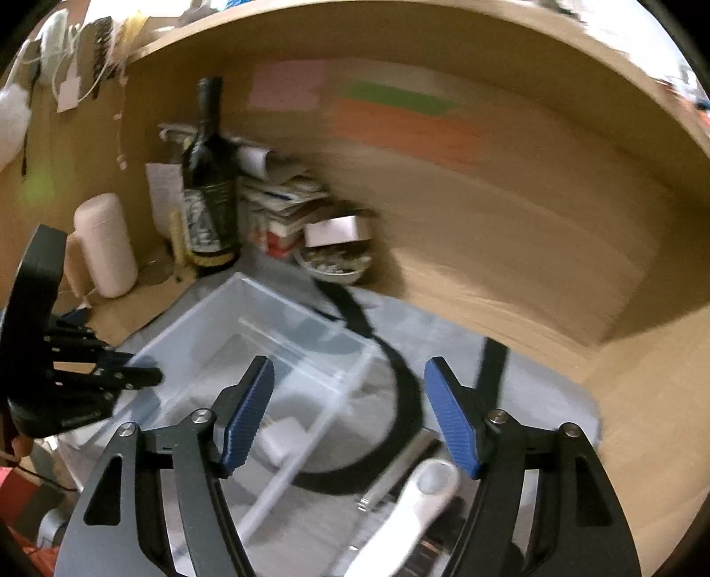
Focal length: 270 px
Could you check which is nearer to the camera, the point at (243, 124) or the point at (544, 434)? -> point at (544, 434)
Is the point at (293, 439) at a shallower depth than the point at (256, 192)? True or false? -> true
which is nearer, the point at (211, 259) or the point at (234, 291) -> point at (234, 291)
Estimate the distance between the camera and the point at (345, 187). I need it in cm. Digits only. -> 40.1
